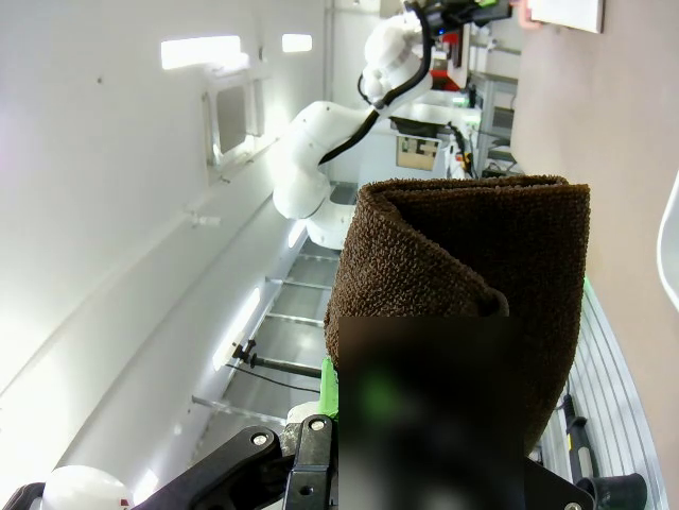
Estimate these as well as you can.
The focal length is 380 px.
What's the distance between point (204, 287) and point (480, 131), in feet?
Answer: 7.5 ft.
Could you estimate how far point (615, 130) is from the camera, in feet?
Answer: 1.2 ft.
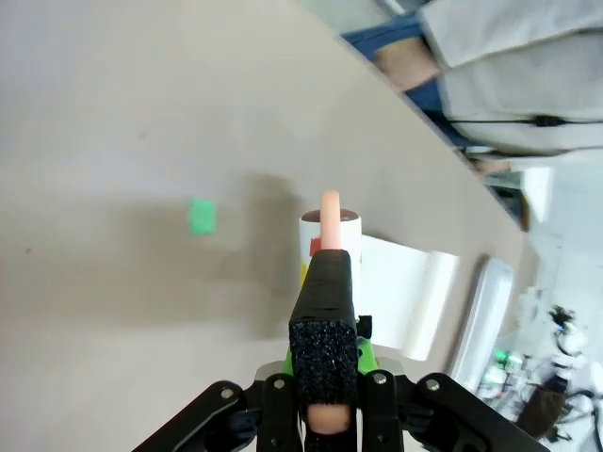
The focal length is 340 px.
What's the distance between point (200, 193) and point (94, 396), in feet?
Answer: 0.5 ft.
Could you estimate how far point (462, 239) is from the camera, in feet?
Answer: 1.8 ft.
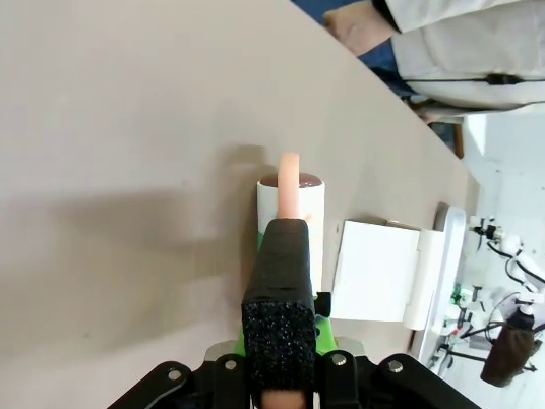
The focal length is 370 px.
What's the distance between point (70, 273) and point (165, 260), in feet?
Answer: 0.2 ft.
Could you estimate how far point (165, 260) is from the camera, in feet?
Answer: 0.7 ft.
